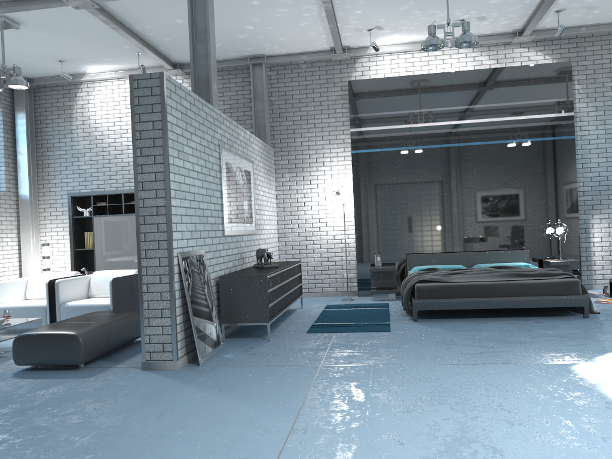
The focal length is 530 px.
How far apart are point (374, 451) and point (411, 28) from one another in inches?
262

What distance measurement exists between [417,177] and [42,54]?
20.0 ft

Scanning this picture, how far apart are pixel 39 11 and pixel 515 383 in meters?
6.77

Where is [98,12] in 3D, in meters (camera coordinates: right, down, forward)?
(-2.53, -2.64, 6.46)

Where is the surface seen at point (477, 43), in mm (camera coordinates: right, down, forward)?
(1935, -2097, 5988)

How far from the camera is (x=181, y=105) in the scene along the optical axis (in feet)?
15.8

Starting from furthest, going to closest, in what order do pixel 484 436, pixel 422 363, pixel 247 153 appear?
pixel 247 153
pixel 422 363
pixel 484 436

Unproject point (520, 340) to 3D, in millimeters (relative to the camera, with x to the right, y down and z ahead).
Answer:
(2000, 1032, 4933)

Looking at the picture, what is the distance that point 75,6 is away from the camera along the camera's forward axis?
622 centimetres

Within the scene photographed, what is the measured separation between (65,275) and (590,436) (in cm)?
641

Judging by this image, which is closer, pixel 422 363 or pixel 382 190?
pixel 422 363

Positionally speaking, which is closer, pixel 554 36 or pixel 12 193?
pixel 554 36

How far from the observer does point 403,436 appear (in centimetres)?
281

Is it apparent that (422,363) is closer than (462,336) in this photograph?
Yes

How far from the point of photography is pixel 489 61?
27.5 feet

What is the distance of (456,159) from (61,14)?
19.4 feet

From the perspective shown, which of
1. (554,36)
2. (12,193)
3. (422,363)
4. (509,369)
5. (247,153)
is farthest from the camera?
(12,193)

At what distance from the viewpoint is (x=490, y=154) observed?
8240 millimetres

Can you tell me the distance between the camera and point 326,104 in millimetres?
8760

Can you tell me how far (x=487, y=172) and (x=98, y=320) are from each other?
6027 millimetres

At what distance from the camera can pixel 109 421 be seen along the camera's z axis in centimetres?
326

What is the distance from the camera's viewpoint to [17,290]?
6902 millimetres

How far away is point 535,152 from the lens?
26.7ft
